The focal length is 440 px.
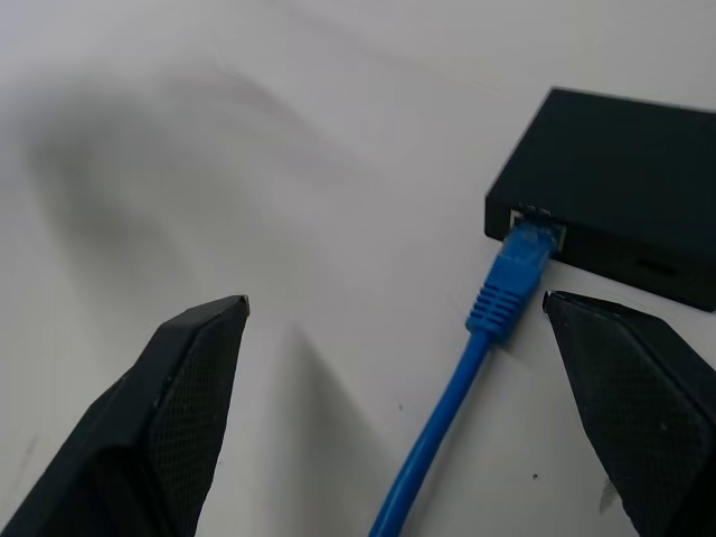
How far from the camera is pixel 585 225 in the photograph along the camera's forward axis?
10.8 cm

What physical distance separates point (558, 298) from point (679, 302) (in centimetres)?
4.2

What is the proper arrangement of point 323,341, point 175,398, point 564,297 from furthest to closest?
point 323,341, point 564,297, point 175,398

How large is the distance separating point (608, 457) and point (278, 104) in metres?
0.181

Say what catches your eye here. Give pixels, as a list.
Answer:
- blue Ethernet cable (460, 376)

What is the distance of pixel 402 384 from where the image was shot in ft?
0.366

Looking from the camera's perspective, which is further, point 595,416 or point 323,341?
point 323,341

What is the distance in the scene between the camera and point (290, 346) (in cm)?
12.5

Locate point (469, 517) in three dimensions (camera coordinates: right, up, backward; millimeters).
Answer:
(24, -51, -90)

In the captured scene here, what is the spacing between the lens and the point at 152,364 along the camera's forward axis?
2.65 inches

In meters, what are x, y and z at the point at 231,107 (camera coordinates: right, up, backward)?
(-0.057, 0.076, -0.207)

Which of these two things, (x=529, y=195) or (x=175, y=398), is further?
(x=529, y=195)

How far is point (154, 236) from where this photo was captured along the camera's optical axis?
168mm

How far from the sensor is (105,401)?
6.2cm

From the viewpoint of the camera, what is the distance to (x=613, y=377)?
2.88 inches

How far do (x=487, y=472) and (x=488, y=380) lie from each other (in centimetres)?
2.1

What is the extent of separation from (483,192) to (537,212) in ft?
0.084

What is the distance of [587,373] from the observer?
81mm
